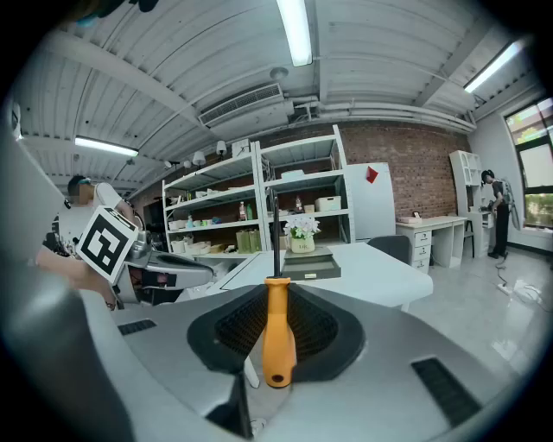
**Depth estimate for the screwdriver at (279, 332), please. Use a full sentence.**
The picture puts the screwdriver at (279, 332) at a depth of 0.10m.

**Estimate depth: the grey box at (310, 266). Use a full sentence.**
Along the camera's viewing axis, the grey box at (310, 266) is 0.58m out.

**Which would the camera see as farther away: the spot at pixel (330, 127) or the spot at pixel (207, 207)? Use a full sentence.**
When the spot at pixel (330, 127) and the spot at pixel (207, 207) are compared by camera distance, the farther is the spot at pixel (207, 207).

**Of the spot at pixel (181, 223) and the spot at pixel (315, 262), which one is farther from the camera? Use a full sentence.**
Of the two, the spot at pixel (315, 262) and the spot at pixel (181, 223), the farther is the spot at pixel (181, 223).

